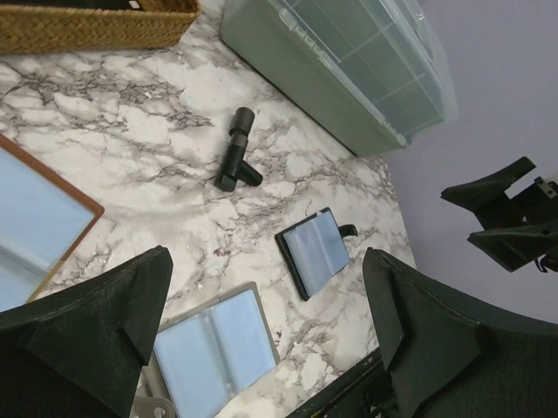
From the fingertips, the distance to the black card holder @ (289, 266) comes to 13.3in.
